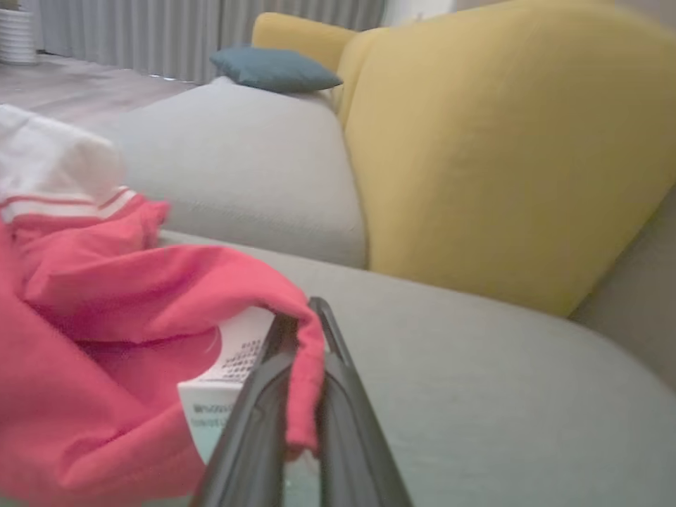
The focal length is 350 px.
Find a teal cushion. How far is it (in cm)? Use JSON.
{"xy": [279, 71], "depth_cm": 143.3}
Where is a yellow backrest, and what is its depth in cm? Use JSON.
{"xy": [520, 103], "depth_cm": 36.8}
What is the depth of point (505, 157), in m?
0.40
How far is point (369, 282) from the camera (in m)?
0.37
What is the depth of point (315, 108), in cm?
128.8
